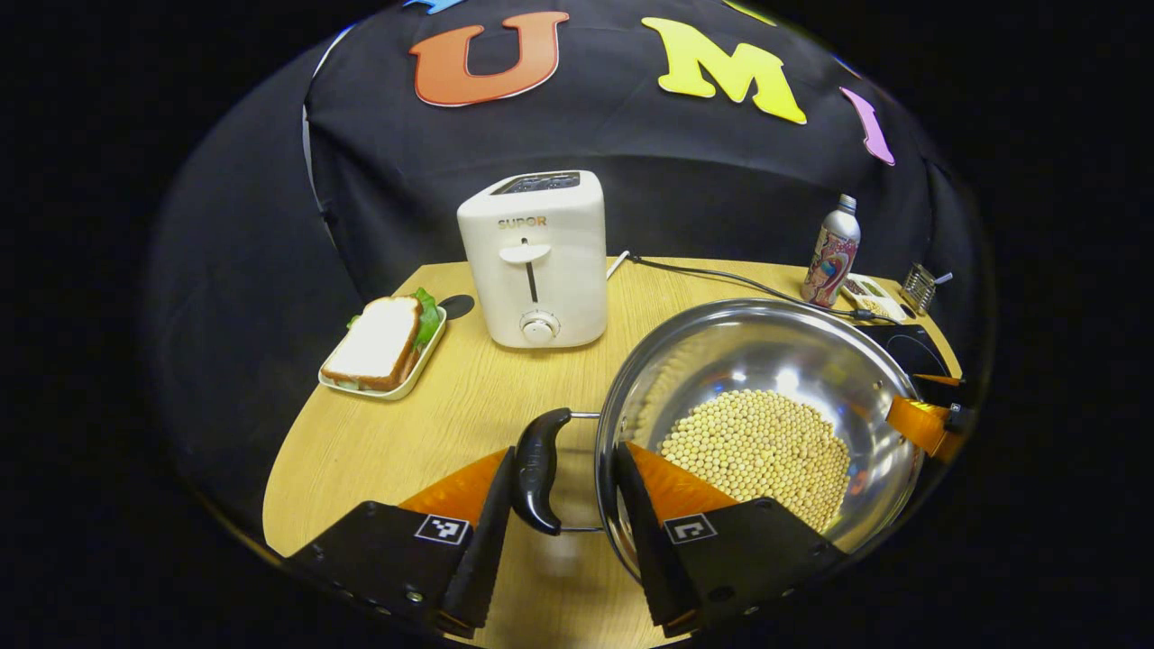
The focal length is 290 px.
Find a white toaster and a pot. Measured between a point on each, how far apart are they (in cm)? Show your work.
White toaster: at (530, 222), depth ≈ 19.0 cm
Pot: at (735, 343), depth ≈ 19.7 cm
Offset in the image plane ≈ 18.4 cm
Depth offset = 19.7 − 19.0 = 0.7 cm
Total distance = √(offset in the image plane² + depth offset²) = √(18.4² + 0.7²) = 18.4 cm
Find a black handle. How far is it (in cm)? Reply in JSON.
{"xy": [535, 458], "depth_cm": 12.4}
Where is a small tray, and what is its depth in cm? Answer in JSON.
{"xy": [402, 388], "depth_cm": 22.6}
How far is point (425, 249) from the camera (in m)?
0.520
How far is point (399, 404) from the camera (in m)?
0.229
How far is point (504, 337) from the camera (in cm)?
27.0
